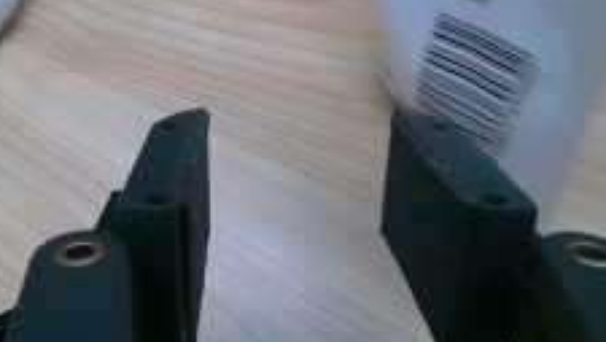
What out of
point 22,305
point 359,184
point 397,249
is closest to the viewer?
point 22,305

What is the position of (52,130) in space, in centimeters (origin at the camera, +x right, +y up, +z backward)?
(-7.4, 1.2, -16.5)

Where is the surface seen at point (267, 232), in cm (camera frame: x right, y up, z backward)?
(-0.9, -1.5, -14.9)

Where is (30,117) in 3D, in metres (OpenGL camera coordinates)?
(-0.081, 0.016, -0.168)

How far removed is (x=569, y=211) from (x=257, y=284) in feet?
0.279

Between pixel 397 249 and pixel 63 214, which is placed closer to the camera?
pixel 397 249

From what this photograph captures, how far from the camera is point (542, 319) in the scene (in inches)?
2.77

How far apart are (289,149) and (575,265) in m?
0.105

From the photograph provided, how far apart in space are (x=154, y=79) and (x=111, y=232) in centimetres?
11.8

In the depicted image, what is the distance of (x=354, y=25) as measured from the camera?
0.681 feet

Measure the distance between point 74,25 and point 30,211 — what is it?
8.1cm

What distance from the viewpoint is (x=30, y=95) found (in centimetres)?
17.4

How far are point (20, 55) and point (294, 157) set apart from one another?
0.327ft

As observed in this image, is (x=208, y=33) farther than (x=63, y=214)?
Yes

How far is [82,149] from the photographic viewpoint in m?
0.161

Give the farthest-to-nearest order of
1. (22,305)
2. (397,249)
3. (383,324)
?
1. (383,324)
2. (397,249)
3. (22,305)

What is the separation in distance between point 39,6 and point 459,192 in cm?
18.2

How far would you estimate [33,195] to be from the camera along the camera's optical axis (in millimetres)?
150

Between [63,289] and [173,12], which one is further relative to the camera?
[173,12]

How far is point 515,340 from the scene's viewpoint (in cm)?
7.7

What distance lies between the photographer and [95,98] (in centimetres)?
17.5

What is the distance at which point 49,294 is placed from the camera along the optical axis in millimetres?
61

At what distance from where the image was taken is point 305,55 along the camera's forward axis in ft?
0.640
